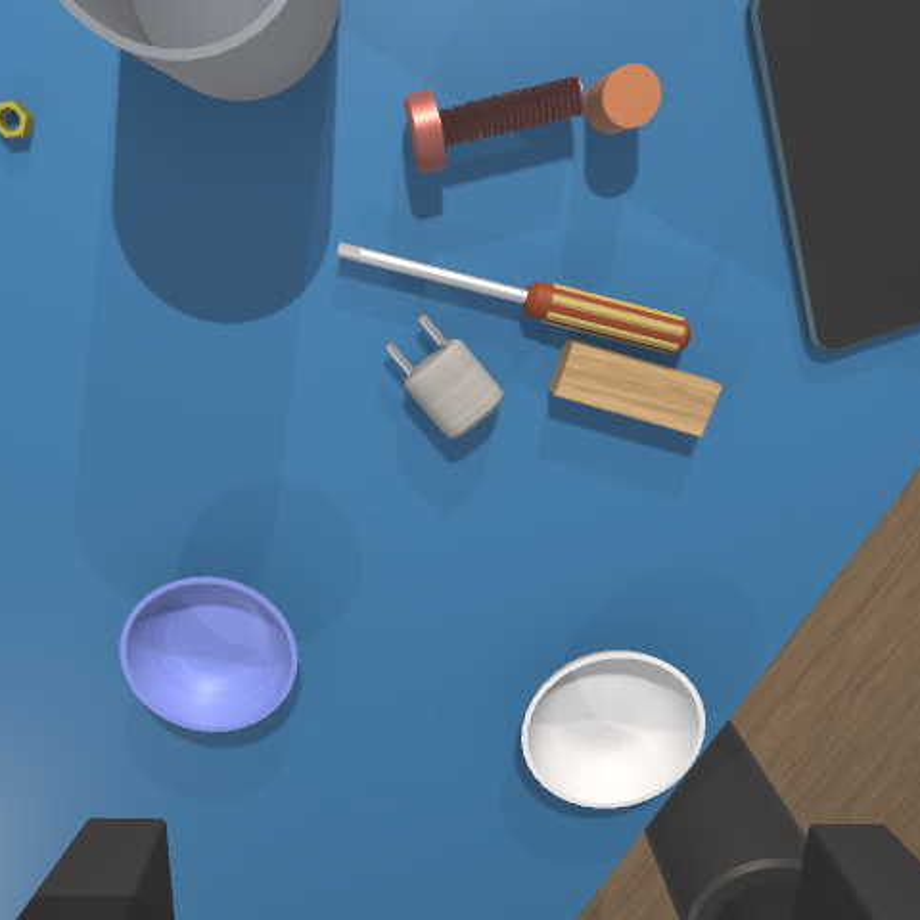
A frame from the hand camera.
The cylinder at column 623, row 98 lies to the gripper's right.
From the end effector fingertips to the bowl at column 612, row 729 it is 0.354 m.
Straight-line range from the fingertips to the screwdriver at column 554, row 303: 0.279 m.
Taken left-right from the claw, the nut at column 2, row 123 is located 0.176 m to the left.
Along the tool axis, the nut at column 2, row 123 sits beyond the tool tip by 0.276 m.
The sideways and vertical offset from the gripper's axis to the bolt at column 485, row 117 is 0.021 m to the right and 0.119 m up.
